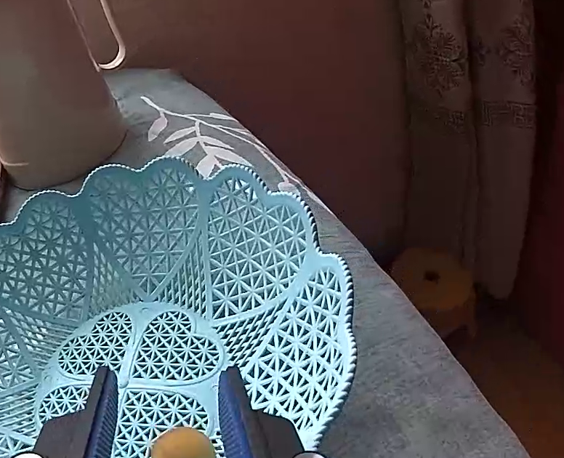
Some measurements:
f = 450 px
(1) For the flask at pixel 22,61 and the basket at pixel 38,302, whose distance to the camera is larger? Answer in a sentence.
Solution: The flask is further.
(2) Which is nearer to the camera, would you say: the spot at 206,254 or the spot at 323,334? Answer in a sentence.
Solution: The spot at 323,334 is the nearer one.
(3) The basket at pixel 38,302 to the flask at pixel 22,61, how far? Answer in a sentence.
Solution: It comes to 7.8 in.
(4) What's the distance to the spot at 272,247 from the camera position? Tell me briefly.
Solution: About 8.2 in from the camera.
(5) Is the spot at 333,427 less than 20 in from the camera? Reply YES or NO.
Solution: YES.
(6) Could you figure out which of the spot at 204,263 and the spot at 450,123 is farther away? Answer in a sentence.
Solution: The spot at 450,123 lies farther out.
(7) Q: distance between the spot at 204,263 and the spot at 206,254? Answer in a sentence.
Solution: The distance is about 0.2 in.
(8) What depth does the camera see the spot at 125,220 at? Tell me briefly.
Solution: 9.6 in or so.
